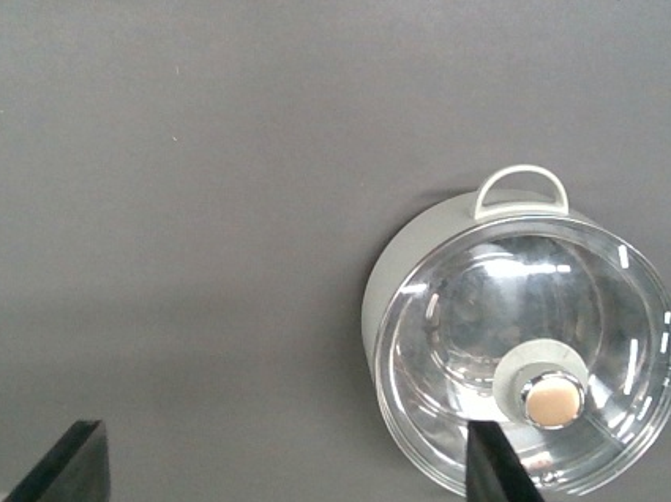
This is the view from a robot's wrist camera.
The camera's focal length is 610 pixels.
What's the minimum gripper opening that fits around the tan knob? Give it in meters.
0.041
